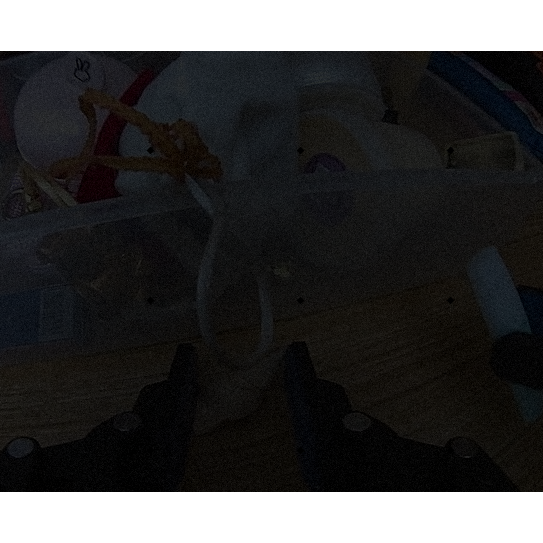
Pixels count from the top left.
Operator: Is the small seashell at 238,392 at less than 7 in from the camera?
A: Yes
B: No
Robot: A
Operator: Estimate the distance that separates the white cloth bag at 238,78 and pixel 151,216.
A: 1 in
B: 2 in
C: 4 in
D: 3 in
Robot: B
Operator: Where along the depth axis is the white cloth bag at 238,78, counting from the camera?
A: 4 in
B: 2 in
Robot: A
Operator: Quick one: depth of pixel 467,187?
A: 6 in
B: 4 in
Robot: B
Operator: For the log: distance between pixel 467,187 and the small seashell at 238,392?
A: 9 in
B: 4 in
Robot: B
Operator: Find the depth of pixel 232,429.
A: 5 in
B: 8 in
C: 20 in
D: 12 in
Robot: A
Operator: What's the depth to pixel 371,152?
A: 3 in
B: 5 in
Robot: B
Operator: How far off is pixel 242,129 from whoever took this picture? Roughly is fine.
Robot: 4 in
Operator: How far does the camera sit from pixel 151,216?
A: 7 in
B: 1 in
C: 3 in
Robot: C
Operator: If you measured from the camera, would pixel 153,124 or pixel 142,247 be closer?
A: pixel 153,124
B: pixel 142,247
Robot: A
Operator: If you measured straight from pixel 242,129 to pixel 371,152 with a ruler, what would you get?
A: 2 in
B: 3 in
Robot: A
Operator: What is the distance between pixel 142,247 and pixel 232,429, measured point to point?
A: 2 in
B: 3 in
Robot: B
